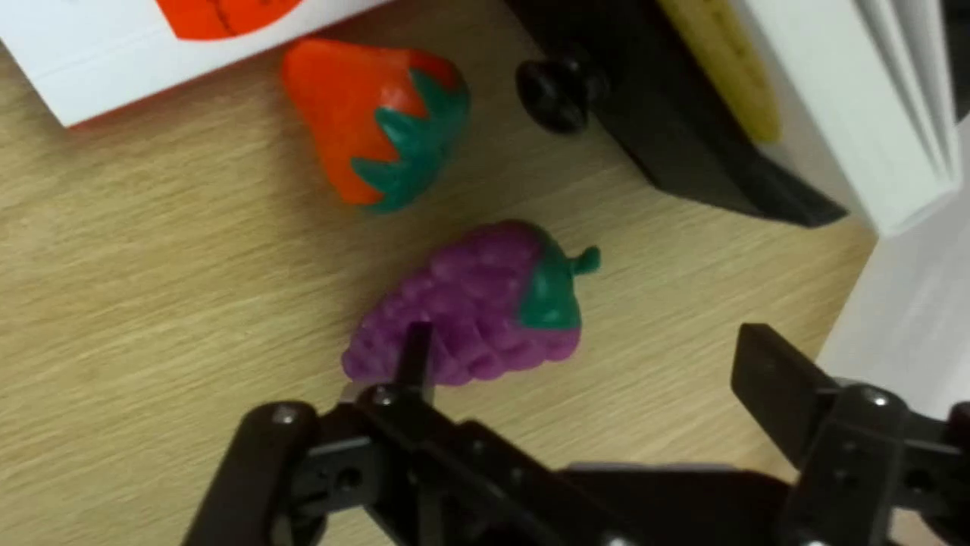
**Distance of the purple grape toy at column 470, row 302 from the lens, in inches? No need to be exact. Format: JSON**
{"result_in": 6}

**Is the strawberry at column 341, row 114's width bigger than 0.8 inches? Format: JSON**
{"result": true}

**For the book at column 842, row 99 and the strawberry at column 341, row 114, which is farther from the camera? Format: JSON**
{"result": "strawberry"}

